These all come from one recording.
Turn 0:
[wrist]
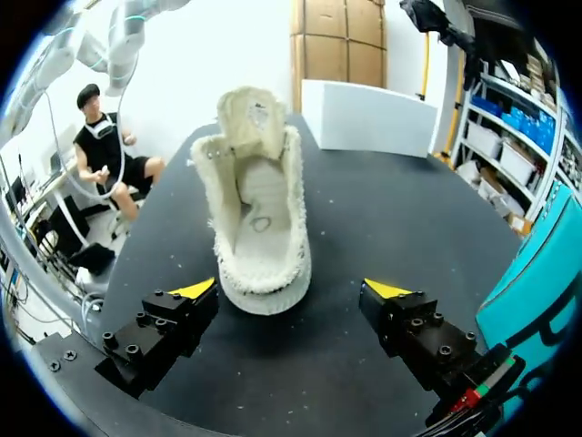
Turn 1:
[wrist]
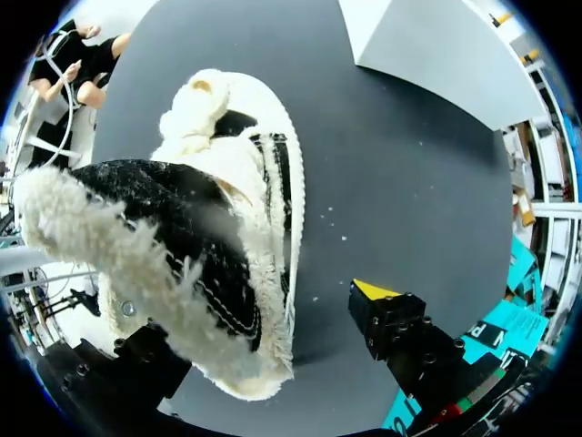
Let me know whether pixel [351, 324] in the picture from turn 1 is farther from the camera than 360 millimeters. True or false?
False.
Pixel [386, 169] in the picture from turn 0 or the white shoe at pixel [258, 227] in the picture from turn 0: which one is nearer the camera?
The white shoe at pixel [258, 227] in the picture from turn 0 is closer.
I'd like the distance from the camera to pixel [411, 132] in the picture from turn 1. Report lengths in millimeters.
156 millimeters, roughly.
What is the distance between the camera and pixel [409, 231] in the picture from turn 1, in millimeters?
I'd say 158 millimeters.
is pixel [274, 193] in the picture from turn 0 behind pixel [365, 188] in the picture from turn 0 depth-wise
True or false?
False.
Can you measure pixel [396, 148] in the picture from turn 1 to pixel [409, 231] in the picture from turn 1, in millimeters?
About 80 millimeters apart.
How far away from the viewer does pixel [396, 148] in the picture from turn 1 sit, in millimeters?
155 millimeters.
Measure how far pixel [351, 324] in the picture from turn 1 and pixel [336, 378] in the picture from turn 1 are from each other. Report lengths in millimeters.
Estimated: 84 millimeters.
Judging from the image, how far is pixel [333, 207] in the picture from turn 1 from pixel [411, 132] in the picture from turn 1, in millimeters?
roughly 119 millimeters
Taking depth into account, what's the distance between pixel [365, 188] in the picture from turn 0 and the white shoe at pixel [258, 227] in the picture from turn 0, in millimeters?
Straight line: 172 millimeters.
